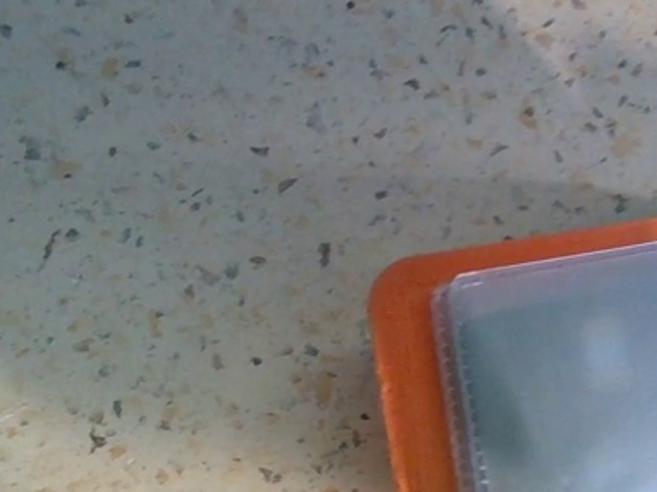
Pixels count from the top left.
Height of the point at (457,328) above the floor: 2.8 centimetres
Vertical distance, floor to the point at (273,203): 0.0 centimetres
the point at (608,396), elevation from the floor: 2.3 centimetres
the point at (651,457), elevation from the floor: 2.1 centimetres
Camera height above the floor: 12.3 centimetres
